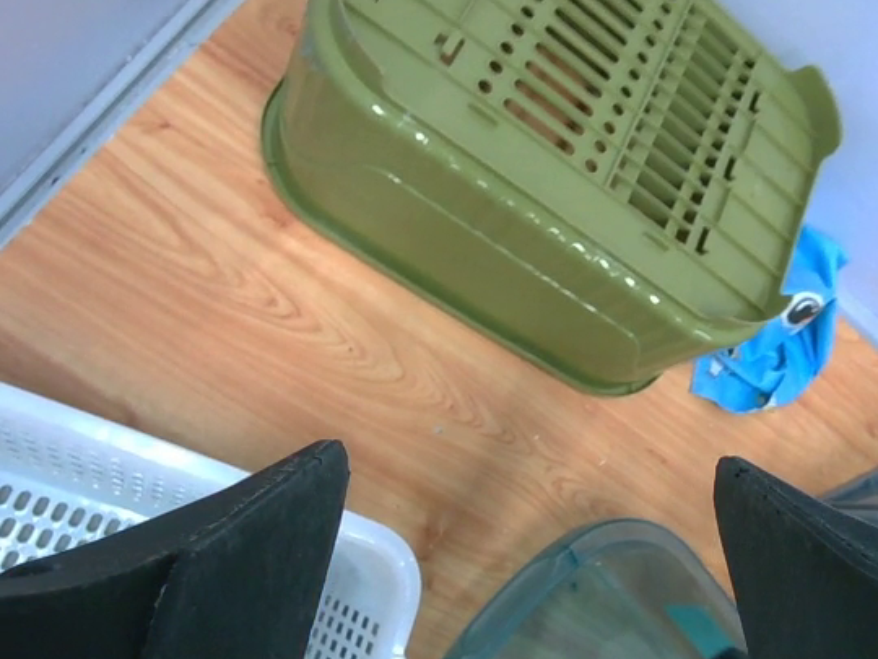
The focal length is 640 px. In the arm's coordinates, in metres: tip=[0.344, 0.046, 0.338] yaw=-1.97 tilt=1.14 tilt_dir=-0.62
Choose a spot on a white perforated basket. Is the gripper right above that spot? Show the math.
White perforated basket: pixel (82, 477)
Where the gripper would land: (325, 500)
Gap right in the picture ≈ -0.138 m
Gap up in the picture ≈ 0.007 m
Picture right, in the arm's axes = (cos(yaw), sin(yaw)) = (cos(-1.97), sin(-1.97)) = (-0.389, -0.921)
Picture up, in the arm's axes = (-sin(yaw), cos(yaw)) = (0.921, -0.389)
Move = gap right · picture right + gap up · picture up = -0.138 · (-0.389, -0.921) + 0.007 · (0.921, -0.389) = (0.060, 0.124) m
New position = tip + move = (0.344, 0.046) + (0.060, 0.124) = (0.404, 0.170) m
Distance to move = √(0.060² + 0.124²) = 0.138 m
Lined up (within 0.02 m)? 0.138 ≥ 0.02, so no
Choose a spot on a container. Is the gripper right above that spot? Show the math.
Container: pixel (579, 168)
Where the gripper would land: (325, 500)
Gap right in the picture ≈ 0.108 m
Gap up in the picture ≈ 0.196 m
Picture right, in the arm's axes = (cos(yaw), sin(yaw)) = (cos(-1.97), sin(-1.97)) = (-0.389, -0.921)
Picture up, in the arm's axes = (-sin(yaw), cos(yaw)) = (0.921, -0.389)
Move = gap right · picture right + gap up · picture up = 0.108 · (-0.389, -0.921) + 0.196 · (0.921, -0.389) = (0.139, -0.176) m
New position = tip + move = (0.344, 0.046) + (0.139, -0.176) = (0.483, -0.130) m
Distance to move = √(0.139² + (-0.176)²) = 0.224 m
Lined up (within 0.02 m)? 0.224 ≥ 0.02, so no
